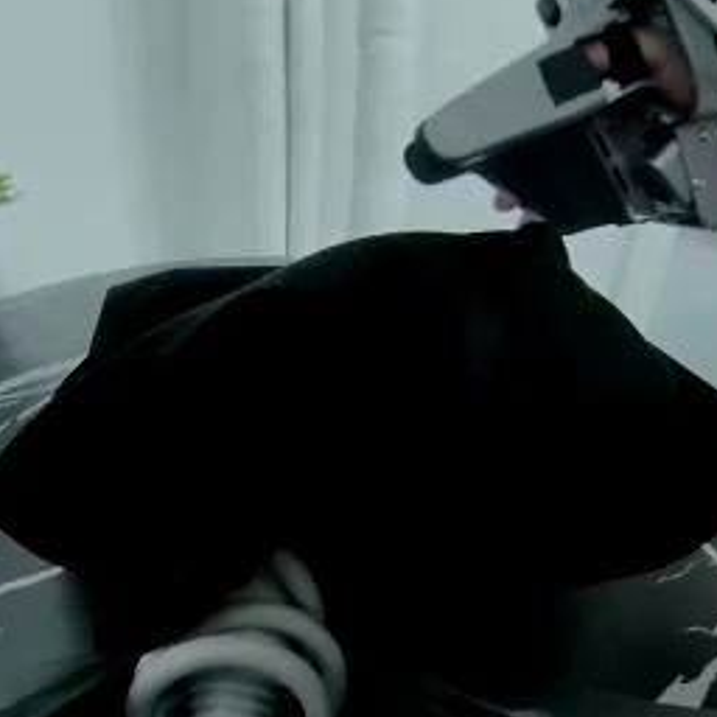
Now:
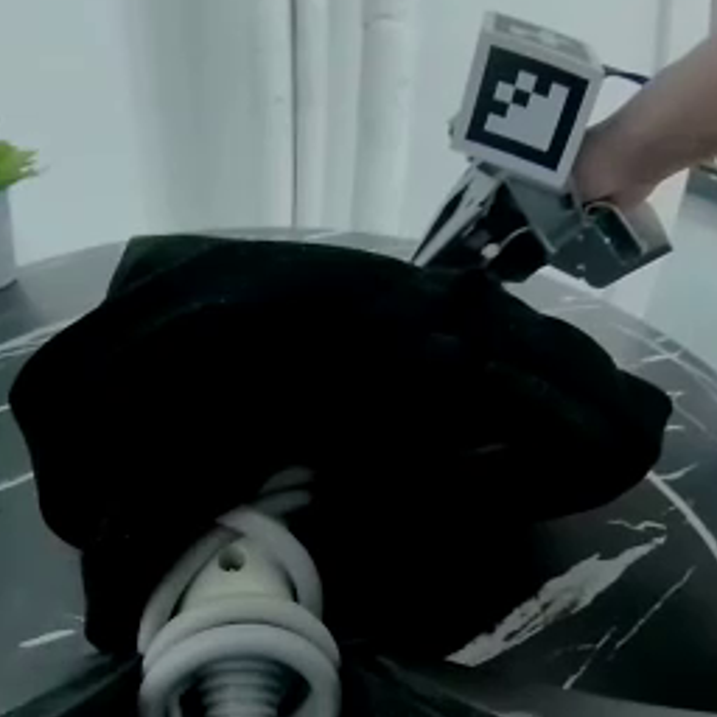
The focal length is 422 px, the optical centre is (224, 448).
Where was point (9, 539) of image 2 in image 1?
out of view
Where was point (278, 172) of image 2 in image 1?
[270, 198]
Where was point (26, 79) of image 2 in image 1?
[4, 99]
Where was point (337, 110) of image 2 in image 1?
[332, 132]
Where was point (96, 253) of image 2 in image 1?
[77, 287]
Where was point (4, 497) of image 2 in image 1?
out of view
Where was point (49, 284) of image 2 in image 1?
[24, 322]
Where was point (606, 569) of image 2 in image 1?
[692, 685]
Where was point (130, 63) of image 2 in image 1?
[114, 84]
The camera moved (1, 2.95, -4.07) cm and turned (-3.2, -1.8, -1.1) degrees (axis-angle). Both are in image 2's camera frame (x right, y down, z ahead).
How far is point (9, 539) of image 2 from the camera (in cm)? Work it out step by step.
Match in image 1: out of view, so can't triangulate
Estimated depth ≈ 15.5 cm
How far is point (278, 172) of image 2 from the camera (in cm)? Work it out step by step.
Match in image 1: (270, 198)
Lens distortion: too large to triangulate
Estimated depth ≈ 61.8 cm
